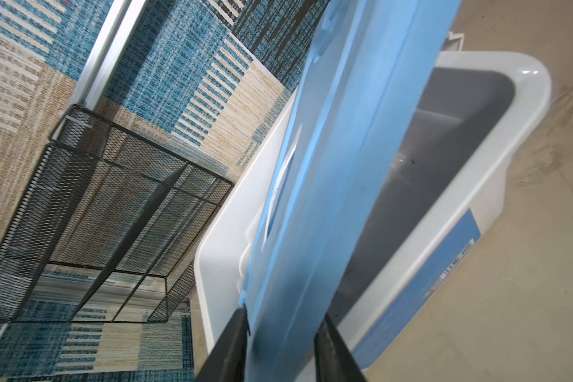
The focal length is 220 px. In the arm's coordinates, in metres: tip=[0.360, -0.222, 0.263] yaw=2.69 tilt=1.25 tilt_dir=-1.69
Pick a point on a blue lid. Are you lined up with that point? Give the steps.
Blue lid: pixel (377, 42)
Going straight down, the gripper lands at: (362, 336)
Offset right in the picture ≈ 0.076 m
Offset up in the picture ≈ 0.051 m
Picture right, in the arm's axes = (cos(yaw), sin(yaw)) = (cos(2.69), sin(2.69)) = (-0.900, 0.436)
Picture up, in the arm's axes = (-sin(yaw), cos(yaw)) = (-0.436, -0.900)
Move = offset right · picture right + offset up · picture up = 0.076 · (-0.900, 0.436) + 0.051 · (-0.436, -0.900) = (-0.091, -0.013) m
Goal = tip + move = (0.360, -0.222) + (-0.091, -0.013) = (0.269, -0.235) m
Distance to move = √((-0.091)² + (-0.013)²) = 0.092 m
Lined up (within 0.02 m)? 0.092 ≥ 0.02, so no
